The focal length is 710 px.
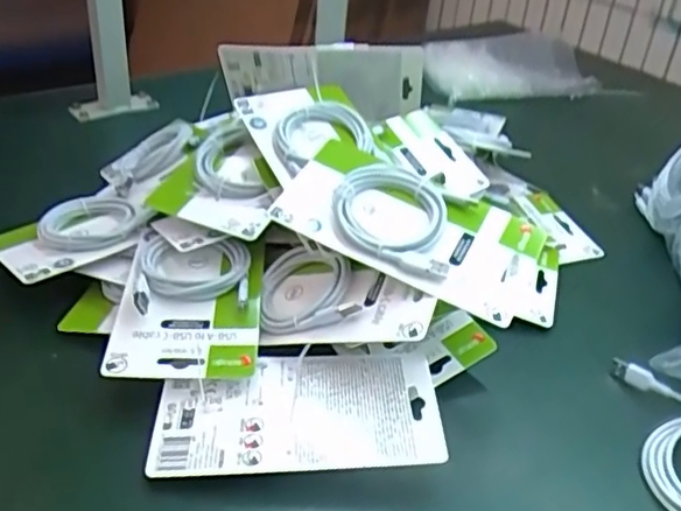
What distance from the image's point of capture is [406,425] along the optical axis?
45.3 cm

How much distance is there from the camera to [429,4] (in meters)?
1.487

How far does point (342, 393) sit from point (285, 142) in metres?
0.187

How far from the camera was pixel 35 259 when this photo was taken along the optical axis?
1.801 feet

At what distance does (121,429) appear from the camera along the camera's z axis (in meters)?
0.467

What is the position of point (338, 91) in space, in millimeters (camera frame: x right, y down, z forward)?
(-1, -130, 567)

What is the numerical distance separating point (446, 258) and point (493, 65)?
1.484ft

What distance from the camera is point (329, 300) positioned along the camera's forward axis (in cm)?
48.7

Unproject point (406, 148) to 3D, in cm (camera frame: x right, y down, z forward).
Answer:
(5.4, -8.7, 58.1)

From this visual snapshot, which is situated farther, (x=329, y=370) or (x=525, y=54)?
(x=525, y=54)

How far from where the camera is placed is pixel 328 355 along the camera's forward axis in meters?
0.503

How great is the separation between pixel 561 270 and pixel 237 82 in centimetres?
32.0

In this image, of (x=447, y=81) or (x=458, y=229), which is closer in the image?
(x=458, y=229)

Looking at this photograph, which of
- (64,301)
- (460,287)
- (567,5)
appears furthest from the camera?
(567,5)

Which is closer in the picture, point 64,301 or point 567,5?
point 64,301

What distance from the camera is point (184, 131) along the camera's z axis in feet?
2.095

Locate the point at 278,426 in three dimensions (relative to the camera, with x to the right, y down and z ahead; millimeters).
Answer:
(-40, 108, 452)

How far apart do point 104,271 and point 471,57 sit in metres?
0.512

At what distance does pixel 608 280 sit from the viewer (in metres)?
0.615

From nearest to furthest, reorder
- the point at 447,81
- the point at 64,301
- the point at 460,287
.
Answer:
1. the point at 460,287
2. the point at 64,301
3. the point at 447,81

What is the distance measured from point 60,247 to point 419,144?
0.983ft

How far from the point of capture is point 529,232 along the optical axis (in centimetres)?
49.2

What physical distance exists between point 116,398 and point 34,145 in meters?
0.368
